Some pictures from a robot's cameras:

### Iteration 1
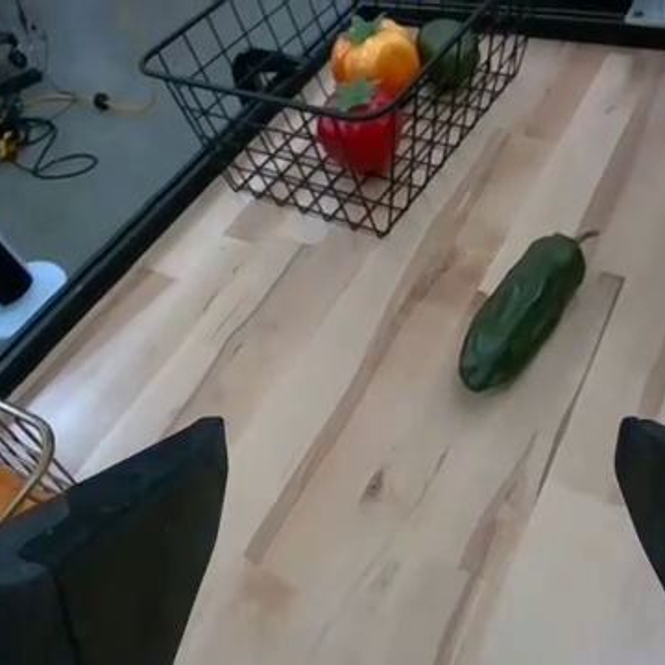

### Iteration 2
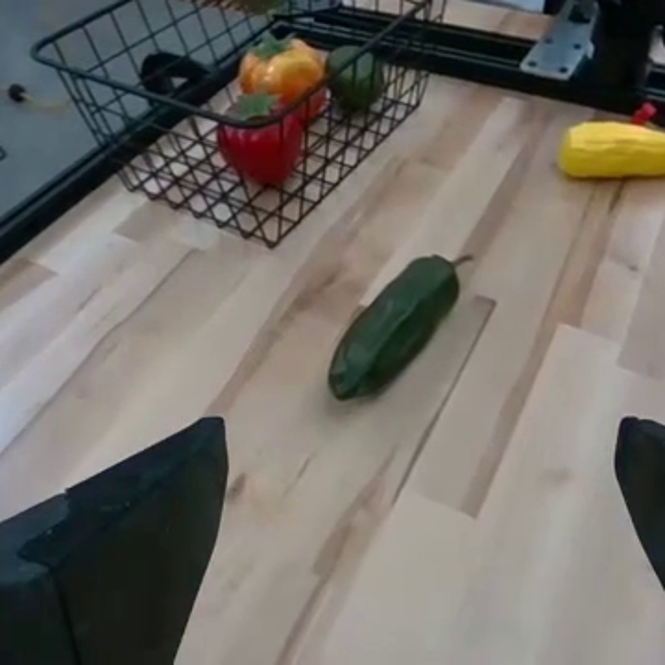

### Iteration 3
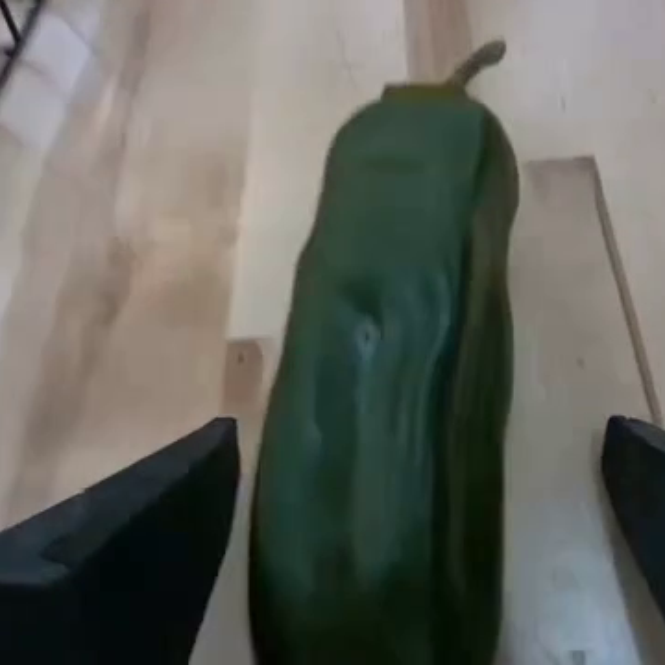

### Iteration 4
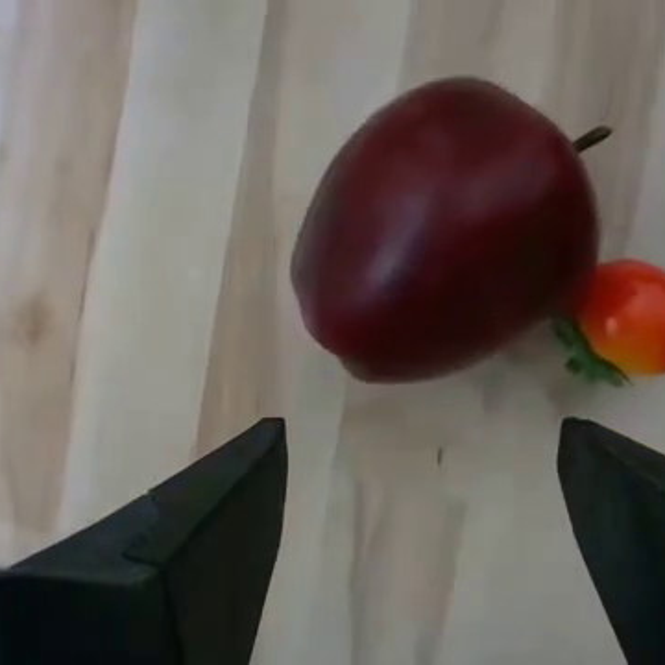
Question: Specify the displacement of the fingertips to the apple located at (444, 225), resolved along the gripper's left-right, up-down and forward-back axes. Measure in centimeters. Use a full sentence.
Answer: The arm brings its fingertips to the apple located at (444, 225) by translating the gripper 0.5 cm to the right, 3.5 cm up and 2.9 cm forward.

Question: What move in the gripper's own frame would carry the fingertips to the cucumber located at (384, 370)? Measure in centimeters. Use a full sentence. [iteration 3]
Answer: Expressed in the hand's own frame, the displacement to the cucumber located at (384, 370) is 0.8 cm to the left, 2.1 cm up and 1.5 cm back.

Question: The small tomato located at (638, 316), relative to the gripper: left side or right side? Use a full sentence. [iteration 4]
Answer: Measured against the claw, the small tomato located at (638, 316) lies right.

